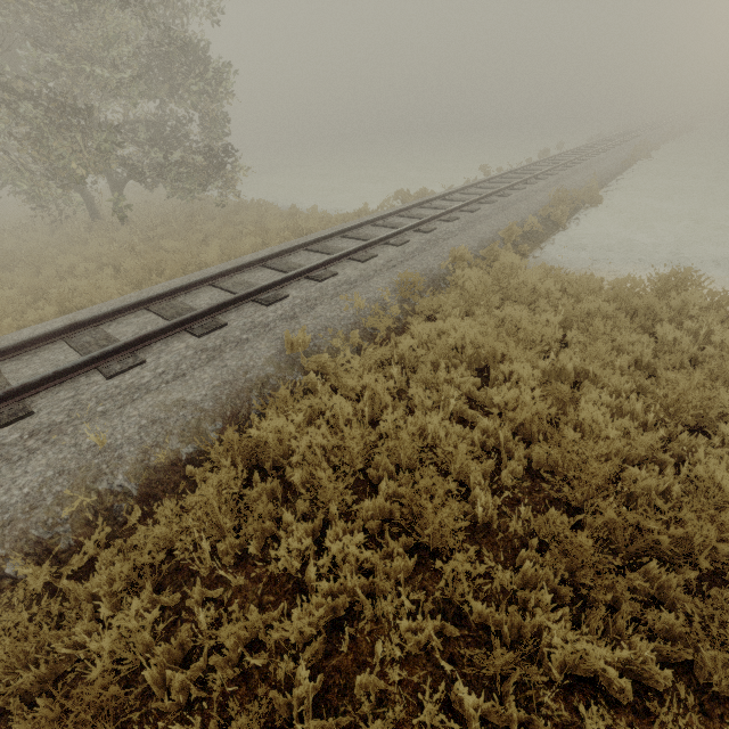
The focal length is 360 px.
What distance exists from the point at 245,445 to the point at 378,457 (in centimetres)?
158

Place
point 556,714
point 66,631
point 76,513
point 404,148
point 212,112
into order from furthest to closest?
point 404,148
point 212,112
point 76,513
point 66,631
point 556,714

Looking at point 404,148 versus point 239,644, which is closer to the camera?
point 239,644

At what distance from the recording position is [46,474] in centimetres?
393

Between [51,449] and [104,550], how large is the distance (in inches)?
58.0

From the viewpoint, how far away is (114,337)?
6.05 meters

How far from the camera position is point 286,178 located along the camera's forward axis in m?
29.9

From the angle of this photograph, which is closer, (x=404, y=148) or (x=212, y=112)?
(x=212, y=112)

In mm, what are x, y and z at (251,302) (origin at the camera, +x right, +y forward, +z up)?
(-2186, 7031, 1198)

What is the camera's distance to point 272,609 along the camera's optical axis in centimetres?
311

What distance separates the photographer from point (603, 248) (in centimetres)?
1072

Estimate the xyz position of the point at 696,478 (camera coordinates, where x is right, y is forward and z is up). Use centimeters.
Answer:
(329, 361, -113)

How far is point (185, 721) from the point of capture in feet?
8.59

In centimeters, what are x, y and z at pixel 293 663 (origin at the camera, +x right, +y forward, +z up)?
(-55, 280, -230)

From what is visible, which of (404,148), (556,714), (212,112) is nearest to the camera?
(556,714)

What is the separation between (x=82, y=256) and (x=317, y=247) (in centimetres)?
721

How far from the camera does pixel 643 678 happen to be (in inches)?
99.9

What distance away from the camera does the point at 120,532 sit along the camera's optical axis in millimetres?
3793

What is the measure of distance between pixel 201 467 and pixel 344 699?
2621 mm

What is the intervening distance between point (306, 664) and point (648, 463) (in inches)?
155

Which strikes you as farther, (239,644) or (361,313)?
(361,313)
